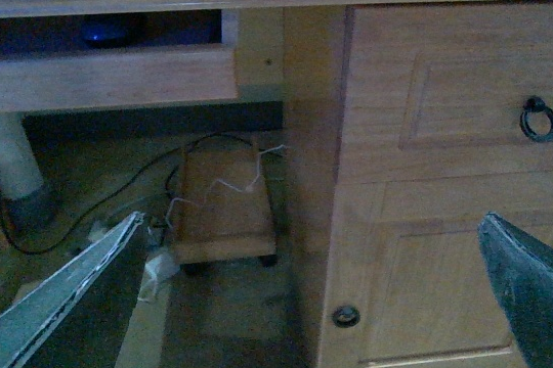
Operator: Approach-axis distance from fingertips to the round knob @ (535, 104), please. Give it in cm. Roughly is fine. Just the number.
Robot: 28
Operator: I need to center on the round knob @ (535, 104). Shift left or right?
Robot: right
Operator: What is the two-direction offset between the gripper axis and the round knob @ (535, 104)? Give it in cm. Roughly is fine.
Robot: right: 24, down: 10
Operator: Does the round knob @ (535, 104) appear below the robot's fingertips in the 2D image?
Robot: no
